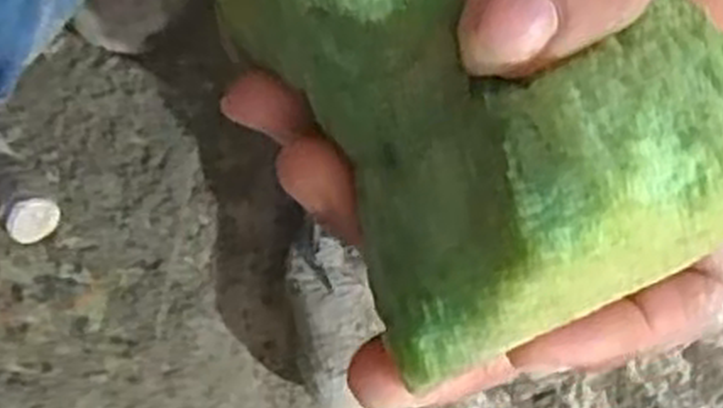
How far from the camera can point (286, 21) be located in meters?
0.192

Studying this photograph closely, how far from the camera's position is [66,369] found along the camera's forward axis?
72.2cm

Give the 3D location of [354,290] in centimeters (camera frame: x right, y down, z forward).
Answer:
(-0.3, 5.5, 65.3)

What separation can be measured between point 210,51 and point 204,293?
0.177 m

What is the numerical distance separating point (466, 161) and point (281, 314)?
1.859 ft

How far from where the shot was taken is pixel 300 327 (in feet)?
2.221

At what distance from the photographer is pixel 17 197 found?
0.538 meters

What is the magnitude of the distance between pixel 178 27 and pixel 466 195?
62.6 cm

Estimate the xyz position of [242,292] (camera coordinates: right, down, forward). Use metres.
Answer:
(-0.083, 0.062, 0.730)

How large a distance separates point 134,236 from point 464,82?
59.6 centimetres

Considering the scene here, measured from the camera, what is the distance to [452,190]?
0.168 m

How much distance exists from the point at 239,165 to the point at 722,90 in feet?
1.951

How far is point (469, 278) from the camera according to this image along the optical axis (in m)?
0.163

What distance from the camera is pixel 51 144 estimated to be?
0.762m

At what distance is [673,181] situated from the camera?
15.4cm

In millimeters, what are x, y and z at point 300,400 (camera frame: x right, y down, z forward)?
(-40, 134, 700)

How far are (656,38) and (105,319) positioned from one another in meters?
0.604

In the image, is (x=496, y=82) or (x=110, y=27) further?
(x=110, y=27)

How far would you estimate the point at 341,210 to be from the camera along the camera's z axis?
19.9cm

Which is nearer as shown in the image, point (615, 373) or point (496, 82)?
point (496, 82)
